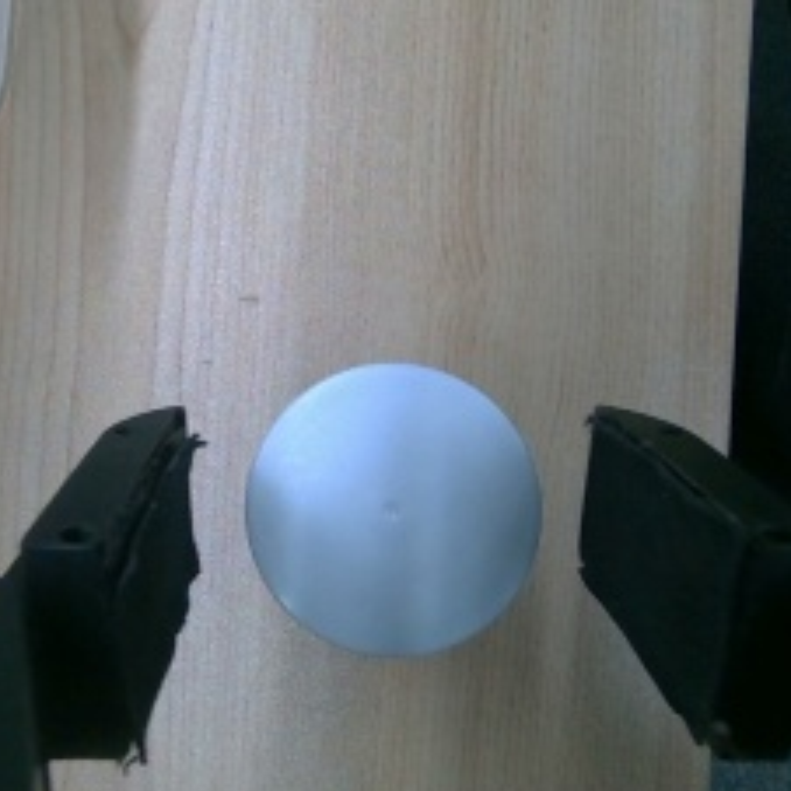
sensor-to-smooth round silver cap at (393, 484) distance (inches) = 4.0
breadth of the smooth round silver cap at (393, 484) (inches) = 1.6
